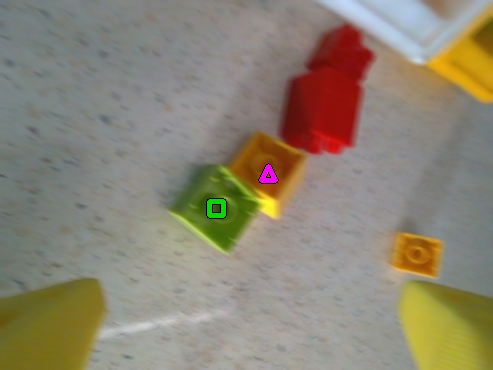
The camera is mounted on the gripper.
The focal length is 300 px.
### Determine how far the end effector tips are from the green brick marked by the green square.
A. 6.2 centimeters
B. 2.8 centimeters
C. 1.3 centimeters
A

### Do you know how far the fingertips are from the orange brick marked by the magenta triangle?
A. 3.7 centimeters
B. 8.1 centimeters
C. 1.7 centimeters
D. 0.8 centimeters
B

